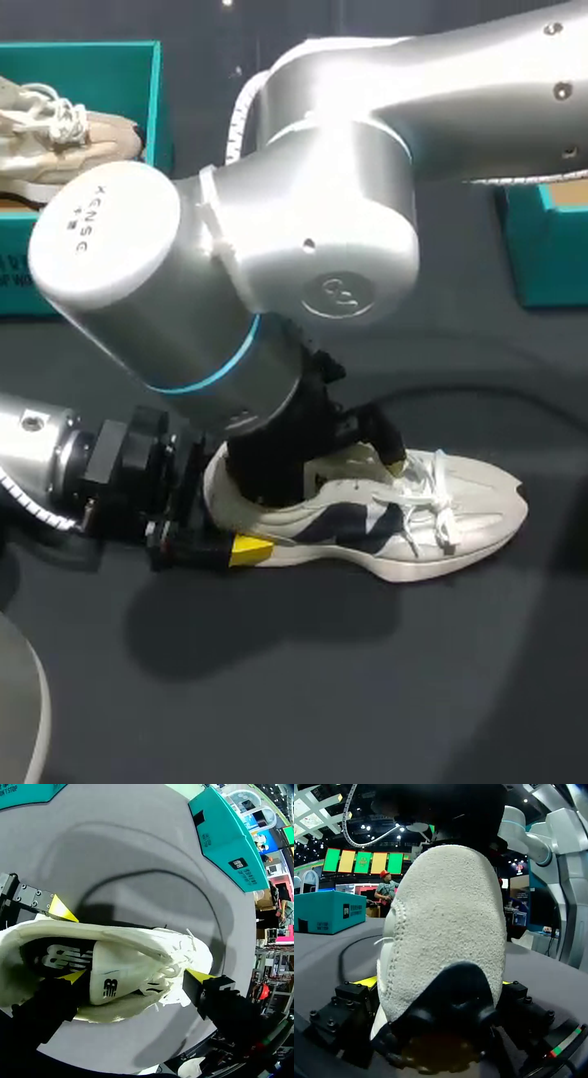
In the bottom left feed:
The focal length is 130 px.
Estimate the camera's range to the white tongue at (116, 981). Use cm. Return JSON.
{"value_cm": 9.4}
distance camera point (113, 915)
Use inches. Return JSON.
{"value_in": 6.9}
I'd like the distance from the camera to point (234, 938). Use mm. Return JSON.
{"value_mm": 379}
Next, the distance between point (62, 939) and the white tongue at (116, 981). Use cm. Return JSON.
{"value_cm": 6.4}
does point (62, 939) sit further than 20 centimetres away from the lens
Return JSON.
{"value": false}
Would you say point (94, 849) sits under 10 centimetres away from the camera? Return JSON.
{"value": false}
